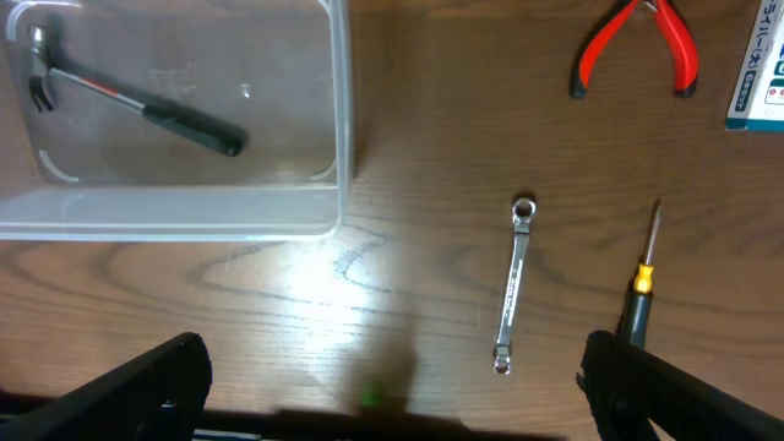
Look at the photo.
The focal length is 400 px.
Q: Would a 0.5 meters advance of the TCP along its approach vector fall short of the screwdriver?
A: no
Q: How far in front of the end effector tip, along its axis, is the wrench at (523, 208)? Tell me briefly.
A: 0.230 meters.
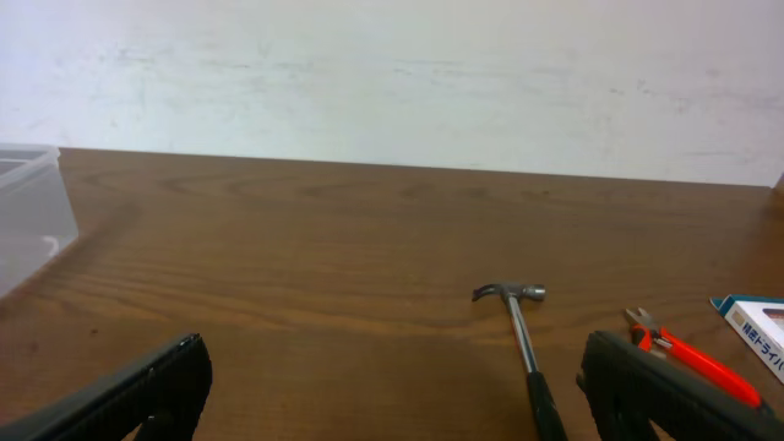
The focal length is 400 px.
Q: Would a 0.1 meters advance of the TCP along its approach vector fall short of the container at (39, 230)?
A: yes
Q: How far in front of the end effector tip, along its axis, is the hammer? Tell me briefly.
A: 0.228 meters.
